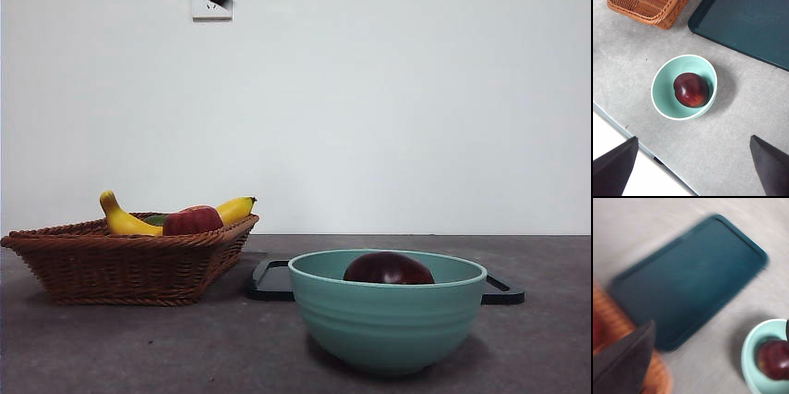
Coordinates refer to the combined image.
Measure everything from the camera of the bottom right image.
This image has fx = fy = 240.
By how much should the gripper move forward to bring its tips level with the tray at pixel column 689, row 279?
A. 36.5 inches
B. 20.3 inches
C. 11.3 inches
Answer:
C
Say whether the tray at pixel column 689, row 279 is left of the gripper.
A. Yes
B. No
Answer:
A
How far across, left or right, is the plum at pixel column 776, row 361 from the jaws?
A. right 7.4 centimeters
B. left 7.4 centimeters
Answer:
A
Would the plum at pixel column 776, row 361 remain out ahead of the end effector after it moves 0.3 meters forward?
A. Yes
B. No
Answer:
B
